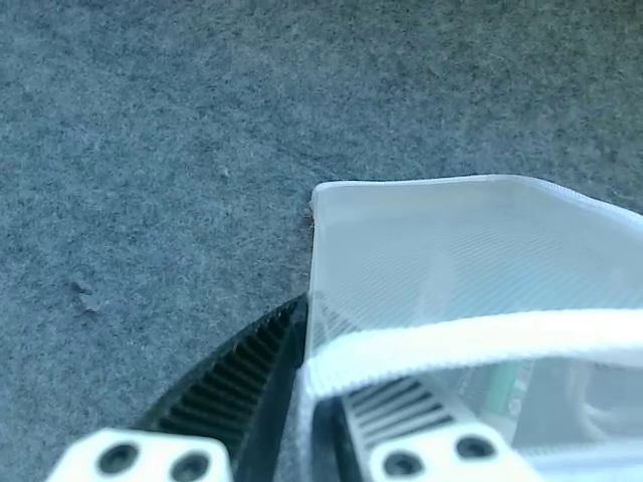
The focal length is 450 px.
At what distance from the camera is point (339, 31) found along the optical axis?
293mm

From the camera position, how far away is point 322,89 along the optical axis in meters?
0.286

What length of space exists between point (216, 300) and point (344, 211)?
90 mm

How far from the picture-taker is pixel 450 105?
28.4 centimetres

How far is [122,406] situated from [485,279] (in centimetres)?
21.2

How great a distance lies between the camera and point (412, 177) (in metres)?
0.276

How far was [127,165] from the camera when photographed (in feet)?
0.907

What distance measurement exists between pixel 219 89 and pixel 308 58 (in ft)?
0.197

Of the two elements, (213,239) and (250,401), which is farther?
(213,239)

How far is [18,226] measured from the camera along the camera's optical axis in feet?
0.886

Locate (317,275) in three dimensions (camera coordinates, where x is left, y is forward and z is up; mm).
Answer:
(1, 257, -22)

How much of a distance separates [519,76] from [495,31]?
0.034m

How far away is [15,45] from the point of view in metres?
0.291

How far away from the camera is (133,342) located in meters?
0.258

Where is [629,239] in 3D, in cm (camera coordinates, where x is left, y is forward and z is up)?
(-17.4, 25.6, -0.1)

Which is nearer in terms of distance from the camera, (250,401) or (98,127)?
(250,401)

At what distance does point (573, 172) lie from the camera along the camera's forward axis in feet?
0.907

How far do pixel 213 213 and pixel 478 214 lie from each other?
154mm

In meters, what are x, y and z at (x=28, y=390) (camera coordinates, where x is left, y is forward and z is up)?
(0.162, 0.253, -0.085)

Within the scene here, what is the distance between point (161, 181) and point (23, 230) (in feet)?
0.279
